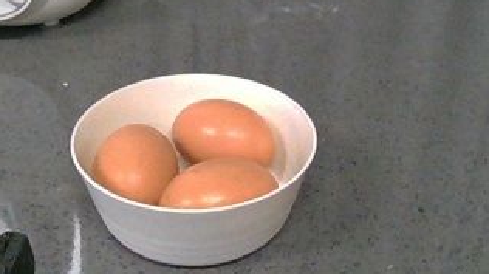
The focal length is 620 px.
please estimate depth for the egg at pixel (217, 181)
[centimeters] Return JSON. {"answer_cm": 27.4}
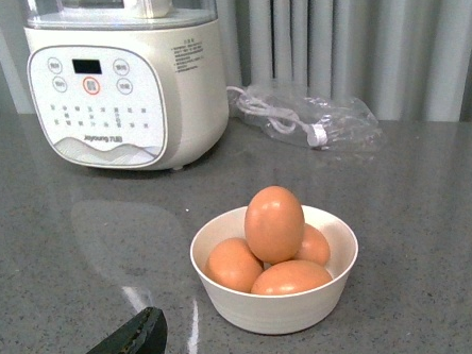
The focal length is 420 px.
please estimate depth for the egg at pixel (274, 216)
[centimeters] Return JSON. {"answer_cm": 28.2}
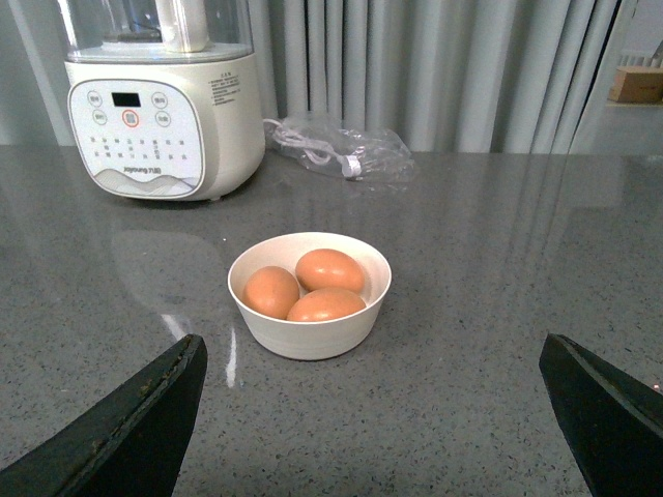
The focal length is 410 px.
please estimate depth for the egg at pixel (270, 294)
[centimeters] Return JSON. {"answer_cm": 29.2}
